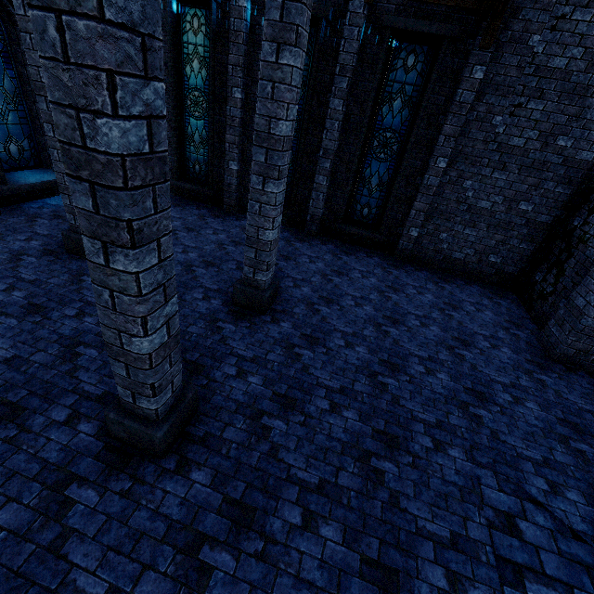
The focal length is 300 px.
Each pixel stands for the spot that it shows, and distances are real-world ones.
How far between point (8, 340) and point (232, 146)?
7534 mm

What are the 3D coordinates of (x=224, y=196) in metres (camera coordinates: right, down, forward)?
(-2.48, -3.43, 10.12)

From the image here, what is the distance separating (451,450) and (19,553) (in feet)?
15.7

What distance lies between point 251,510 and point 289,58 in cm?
537

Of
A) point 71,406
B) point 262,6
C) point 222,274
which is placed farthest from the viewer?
point 262,6

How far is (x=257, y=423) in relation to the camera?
3949mm

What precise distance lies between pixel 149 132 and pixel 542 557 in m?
5.48

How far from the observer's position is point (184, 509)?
3025mm

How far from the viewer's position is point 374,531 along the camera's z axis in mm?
3150

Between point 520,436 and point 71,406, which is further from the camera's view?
point 520,436

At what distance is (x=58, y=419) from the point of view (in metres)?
3.55

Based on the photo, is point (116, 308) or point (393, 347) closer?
point (116, 308)

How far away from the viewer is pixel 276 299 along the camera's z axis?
6.46m

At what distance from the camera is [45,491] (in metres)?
2.95

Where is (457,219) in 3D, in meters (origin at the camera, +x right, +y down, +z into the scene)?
(4.58, -2.22, 8.49)

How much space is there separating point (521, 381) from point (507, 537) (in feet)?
10.2

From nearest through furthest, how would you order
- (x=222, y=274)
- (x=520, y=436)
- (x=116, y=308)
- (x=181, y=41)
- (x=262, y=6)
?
1. (x=116, y=308)
2. (x=520, y=436)
3. (x=222, y=274)
4. (x=262, y=6)
5. (x=181, y=41)

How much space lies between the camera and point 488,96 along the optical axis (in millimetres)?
7031

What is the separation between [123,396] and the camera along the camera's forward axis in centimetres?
309

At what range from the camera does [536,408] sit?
506 centimetres

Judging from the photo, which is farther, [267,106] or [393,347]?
[393,347]

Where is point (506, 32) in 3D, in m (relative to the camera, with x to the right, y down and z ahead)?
(4.54, -5.75, 6.44)

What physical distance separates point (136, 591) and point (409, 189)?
952cm
